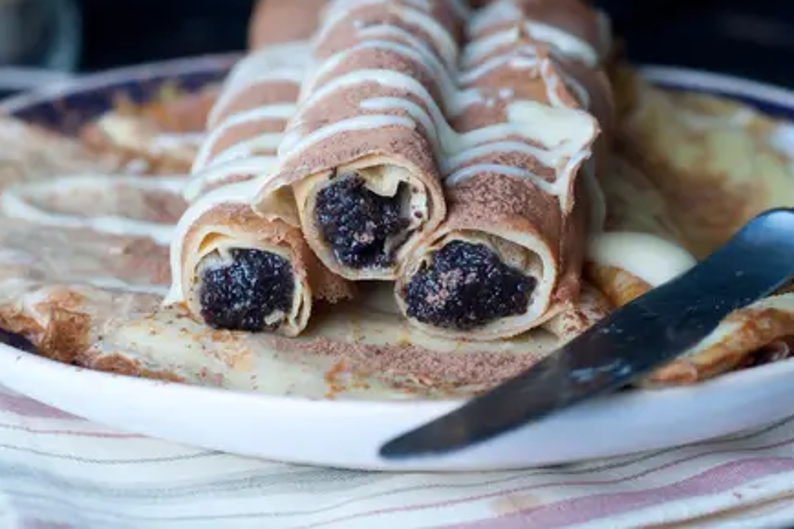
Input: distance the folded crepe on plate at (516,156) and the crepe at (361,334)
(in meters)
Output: 0.052 m.
